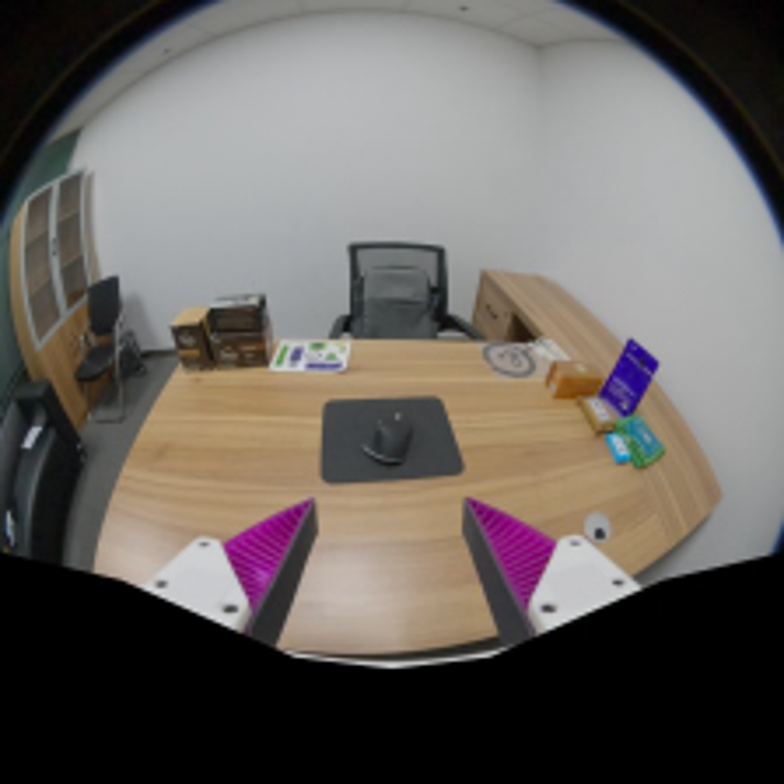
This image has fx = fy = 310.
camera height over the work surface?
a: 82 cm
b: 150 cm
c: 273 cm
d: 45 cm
d
